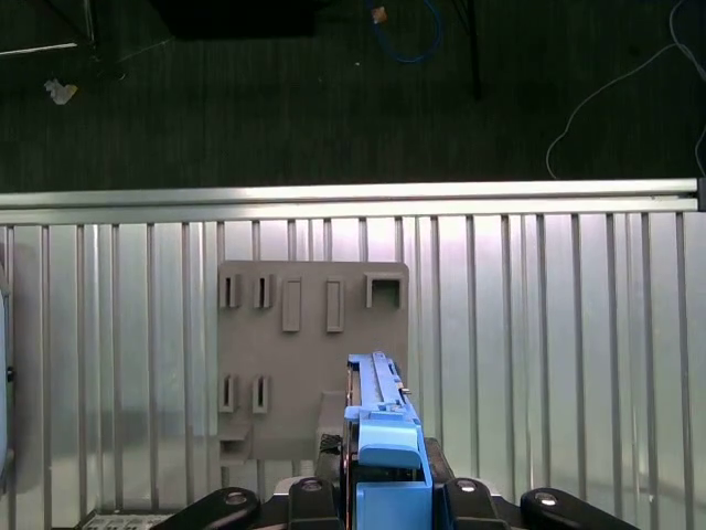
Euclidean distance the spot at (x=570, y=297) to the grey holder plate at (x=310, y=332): 293 millimetres
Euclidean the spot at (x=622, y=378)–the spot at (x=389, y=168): 943 millimetres
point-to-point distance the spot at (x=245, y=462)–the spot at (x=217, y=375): 95 millimetres
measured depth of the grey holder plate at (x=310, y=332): 473 millimetres
